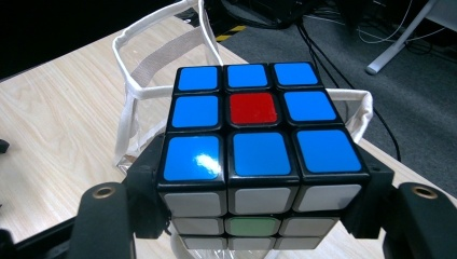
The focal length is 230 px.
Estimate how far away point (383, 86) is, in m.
1.422
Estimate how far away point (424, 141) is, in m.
1.208
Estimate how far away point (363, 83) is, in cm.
142.1
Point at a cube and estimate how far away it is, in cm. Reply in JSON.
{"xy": [259, 150], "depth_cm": 7.1}
